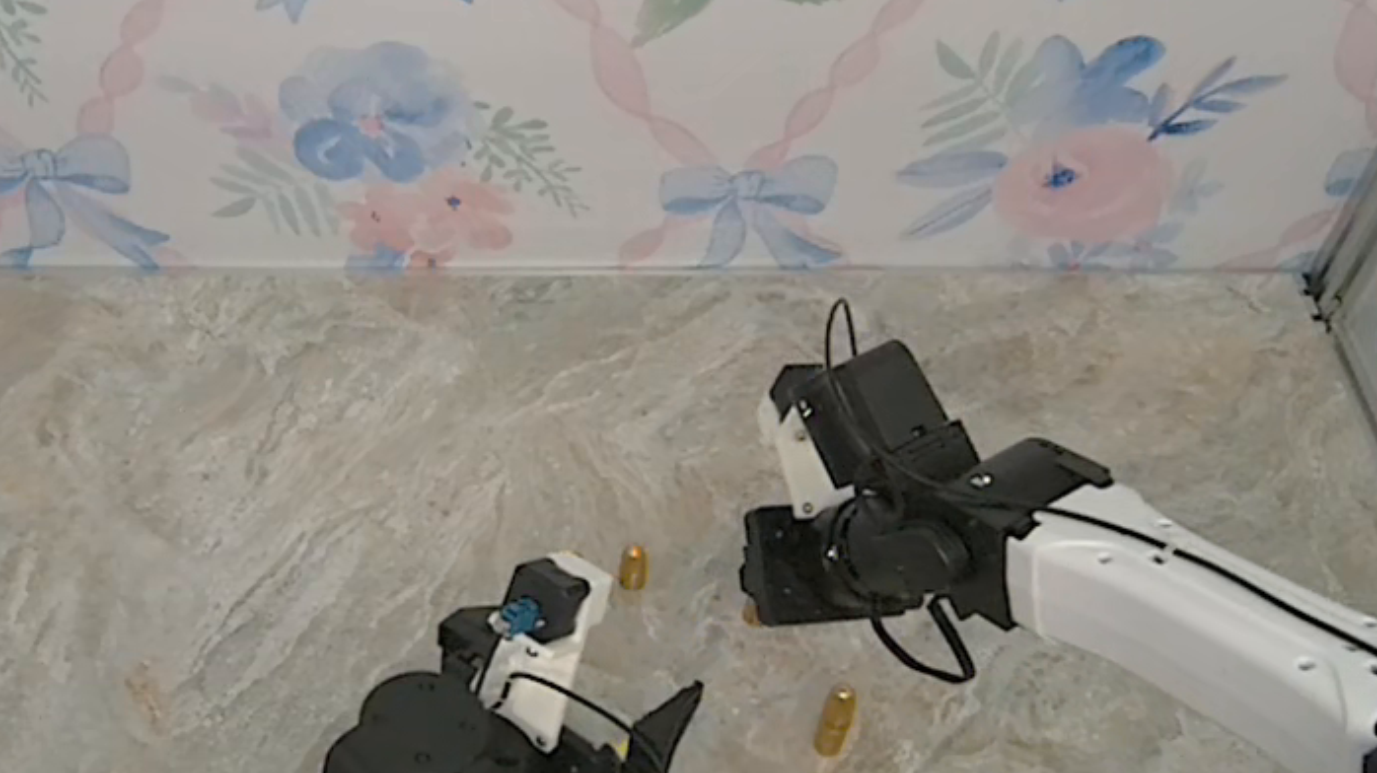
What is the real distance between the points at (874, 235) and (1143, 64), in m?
0.245
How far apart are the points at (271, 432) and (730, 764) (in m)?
0.431
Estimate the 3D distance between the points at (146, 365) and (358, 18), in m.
0.325
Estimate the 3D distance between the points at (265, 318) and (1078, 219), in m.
0.678
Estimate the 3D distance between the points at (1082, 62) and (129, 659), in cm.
82.2
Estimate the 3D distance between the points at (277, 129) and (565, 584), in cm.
59.5
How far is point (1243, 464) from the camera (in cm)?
111.9
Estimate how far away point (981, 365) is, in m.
1.182
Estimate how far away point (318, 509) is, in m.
1.088
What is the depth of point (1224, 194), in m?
1.205
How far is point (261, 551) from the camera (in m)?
1.066
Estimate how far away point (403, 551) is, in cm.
106.6
